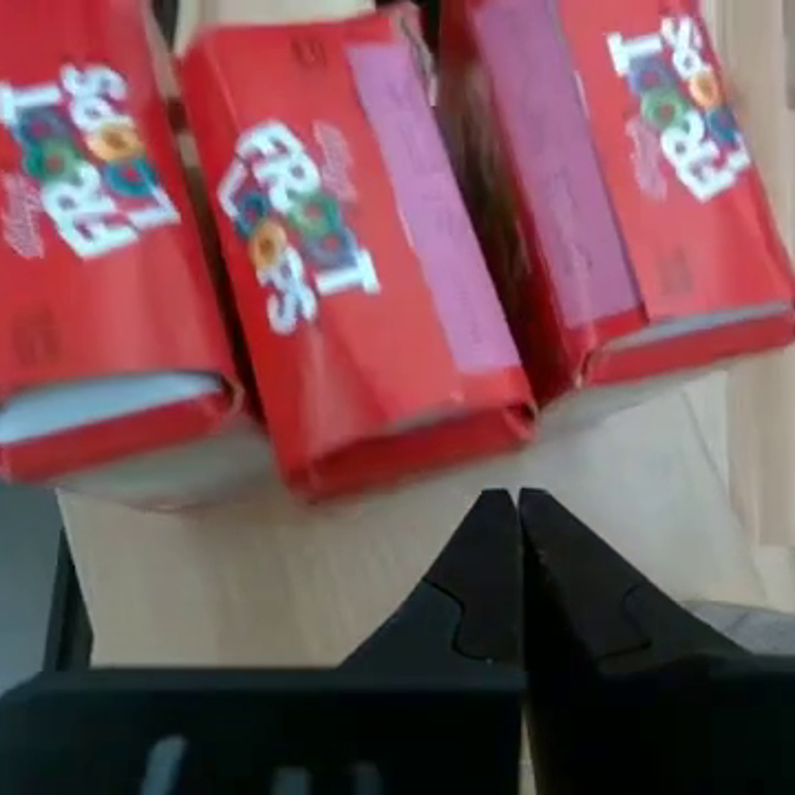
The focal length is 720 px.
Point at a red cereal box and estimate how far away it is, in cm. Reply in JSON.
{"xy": [391, 378], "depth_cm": 9.2}
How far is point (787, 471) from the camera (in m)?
0.387
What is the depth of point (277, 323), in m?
0.095
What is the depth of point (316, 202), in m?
0.096
